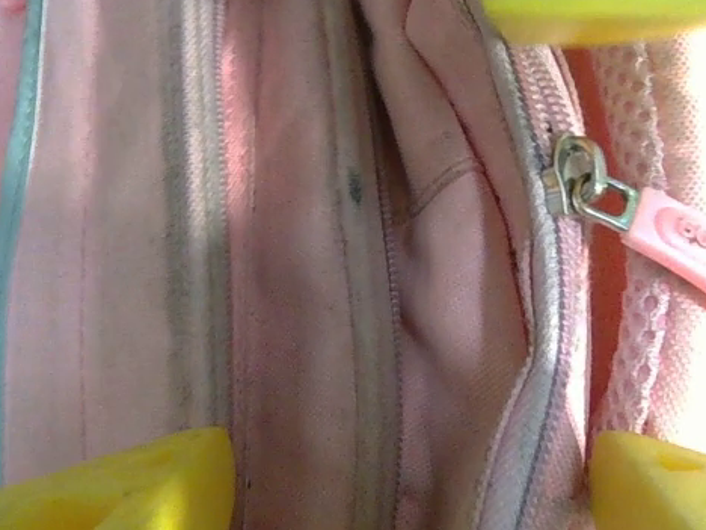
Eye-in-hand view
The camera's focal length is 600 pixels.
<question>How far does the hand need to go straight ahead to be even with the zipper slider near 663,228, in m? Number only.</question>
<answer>0.015</answer>
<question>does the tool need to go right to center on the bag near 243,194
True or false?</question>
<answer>false</answer>
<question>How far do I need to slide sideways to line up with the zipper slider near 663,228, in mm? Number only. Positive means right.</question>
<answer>+38</answer>
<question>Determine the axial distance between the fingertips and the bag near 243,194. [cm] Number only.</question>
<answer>4.7</answer>
